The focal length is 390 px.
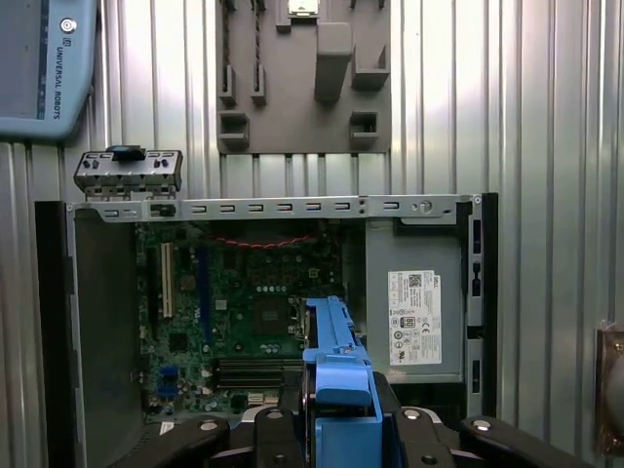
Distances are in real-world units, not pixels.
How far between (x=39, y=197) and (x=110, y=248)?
0.567ft

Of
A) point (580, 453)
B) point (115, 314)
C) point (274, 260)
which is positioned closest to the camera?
point (115, 314)

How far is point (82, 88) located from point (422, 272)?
0.418m

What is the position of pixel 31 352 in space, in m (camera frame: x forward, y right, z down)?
(0.479, -0.352, 0.142)

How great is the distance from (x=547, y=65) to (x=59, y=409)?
0.619 m

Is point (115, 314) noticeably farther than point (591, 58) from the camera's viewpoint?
No

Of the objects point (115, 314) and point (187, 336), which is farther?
point (187, 336)

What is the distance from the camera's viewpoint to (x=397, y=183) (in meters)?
0.468

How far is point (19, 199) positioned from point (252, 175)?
11.33 inches

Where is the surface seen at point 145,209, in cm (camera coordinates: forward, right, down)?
(29.6, -12.8, -2.3)

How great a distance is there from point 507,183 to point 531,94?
11.3 centimetres

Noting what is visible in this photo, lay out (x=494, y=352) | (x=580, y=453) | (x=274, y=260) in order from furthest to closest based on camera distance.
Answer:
(x=580, y=453) → (x=274, y=260) → (x=494, y=352)

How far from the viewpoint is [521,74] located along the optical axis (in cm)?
46.3

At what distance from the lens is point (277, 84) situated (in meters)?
0.456

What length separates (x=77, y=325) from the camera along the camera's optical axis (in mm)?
306

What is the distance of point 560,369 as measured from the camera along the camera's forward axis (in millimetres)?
478

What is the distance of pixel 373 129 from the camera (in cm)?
43.4

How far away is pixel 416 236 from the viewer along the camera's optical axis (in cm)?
31.0

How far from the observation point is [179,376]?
1.507 feet

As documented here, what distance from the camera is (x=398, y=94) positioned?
1.522 feet

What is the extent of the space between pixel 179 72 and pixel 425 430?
0.481m

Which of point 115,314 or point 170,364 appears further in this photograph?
point 170,364

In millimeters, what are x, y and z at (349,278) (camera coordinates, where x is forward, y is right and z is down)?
(446, 43, 45)
